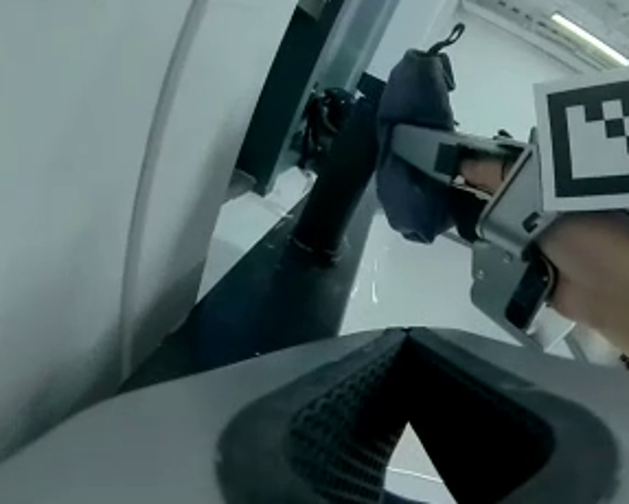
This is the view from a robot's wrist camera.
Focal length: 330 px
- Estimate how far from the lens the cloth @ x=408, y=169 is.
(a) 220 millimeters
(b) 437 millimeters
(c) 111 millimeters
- a
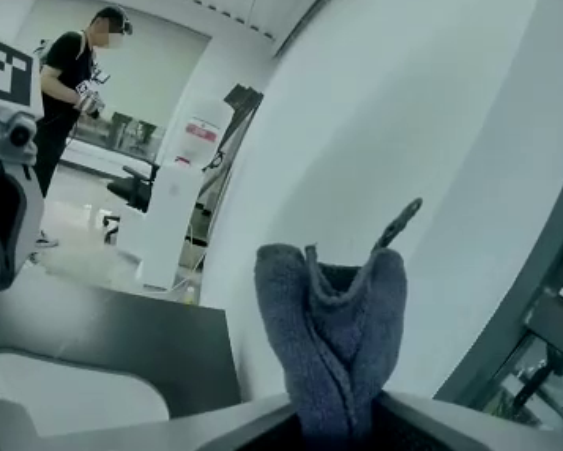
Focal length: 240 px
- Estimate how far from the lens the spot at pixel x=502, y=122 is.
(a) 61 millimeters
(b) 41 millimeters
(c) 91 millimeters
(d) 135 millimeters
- d
